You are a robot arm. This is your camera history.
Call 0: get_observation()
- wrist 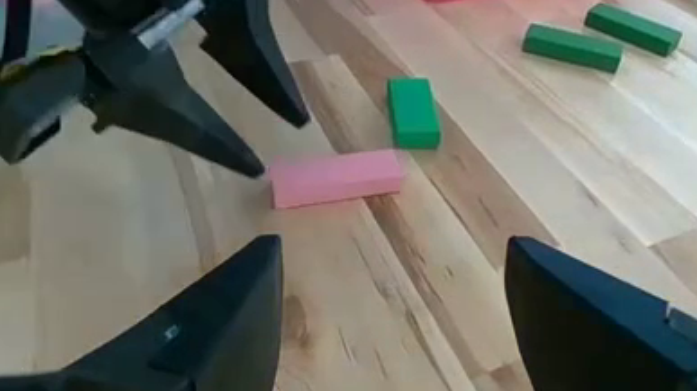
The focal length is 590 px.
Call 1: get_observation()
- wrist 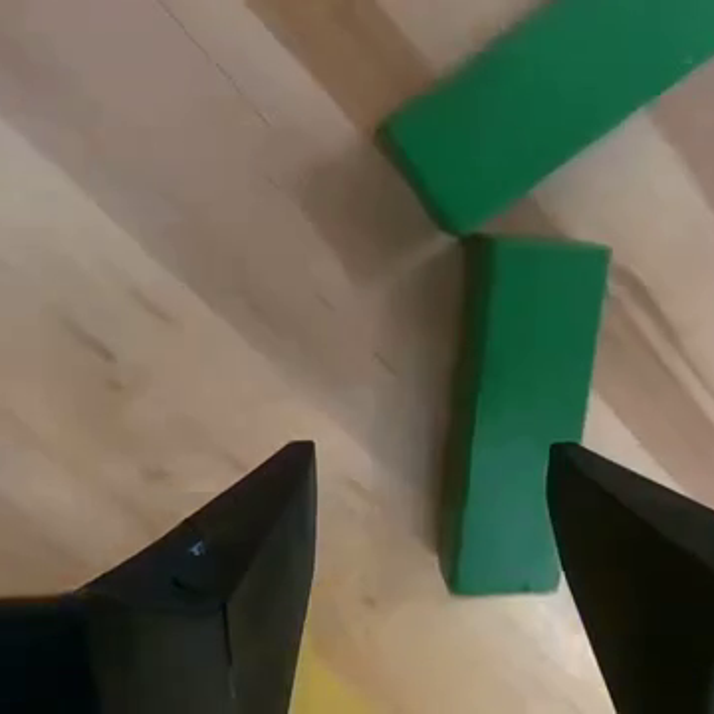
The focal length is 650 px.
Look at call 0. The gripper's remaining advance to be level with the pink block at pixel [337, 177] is 8.8 in.
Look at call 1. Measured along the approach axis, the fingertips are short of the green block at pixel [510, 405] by 1.1 in.
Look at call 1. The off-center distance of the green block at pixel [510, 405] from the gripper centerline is 0.6 in to the right.
